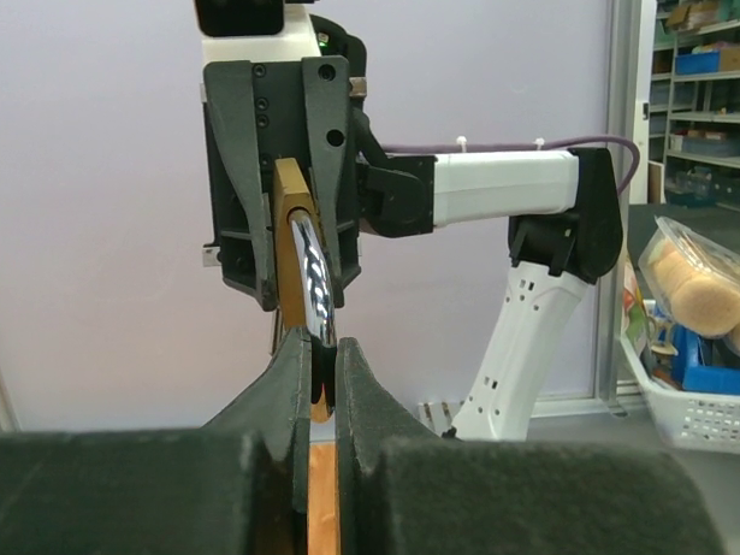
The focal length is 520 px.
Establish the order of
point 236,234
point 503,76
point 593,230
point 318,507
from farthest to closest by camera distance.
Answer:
point 503,76, point 318,507, point 593,230, point 236,234

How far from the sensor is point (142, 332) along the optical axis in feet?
2.718

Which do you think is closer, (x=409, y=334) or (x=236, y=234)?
(x=236, y=234)

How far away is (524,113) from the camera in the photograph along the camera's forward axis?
722 millimetres

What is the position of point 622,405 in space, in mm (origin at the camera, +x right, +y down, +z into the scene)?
(386, 196, 826)

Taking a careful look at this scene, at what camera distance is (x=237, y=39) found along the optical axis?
9.50 inches

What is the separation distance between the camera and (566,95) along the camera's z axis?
71.7 cm

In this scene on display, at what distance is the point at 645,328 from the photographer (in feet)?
2.598

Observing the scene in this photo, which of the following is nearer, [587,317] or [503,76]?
[503,76]

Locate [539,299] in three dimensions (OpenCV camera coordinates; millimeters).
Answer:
(157, 20, 499)

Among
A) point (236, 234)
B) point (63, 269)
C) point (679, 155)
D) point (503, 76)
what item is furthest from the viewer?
point (679, 155)

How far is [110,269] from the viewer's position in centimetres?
79.1

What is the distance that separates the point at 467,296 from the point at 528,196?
387 mm

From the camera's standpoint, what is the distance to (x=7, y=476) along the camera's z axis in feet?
0.102

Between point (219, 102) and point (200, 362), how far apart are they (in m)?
0.706

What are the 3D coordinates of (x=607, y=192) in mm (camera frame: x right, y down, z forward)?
(210, -76, 479)

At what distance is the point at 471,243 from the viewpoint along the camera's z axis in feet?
2.604

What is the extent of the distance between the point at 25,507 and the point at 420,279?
0.786 meters

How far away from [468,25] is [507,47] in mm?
58

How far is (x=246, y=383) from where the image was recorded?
2.834 feet

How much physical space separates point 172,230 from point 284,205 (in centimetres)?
66.4

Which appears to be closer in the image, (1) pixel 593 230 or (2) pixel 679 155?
(1) pixel 593 230

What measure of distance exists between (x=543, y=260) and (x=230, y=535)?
49.8 cm
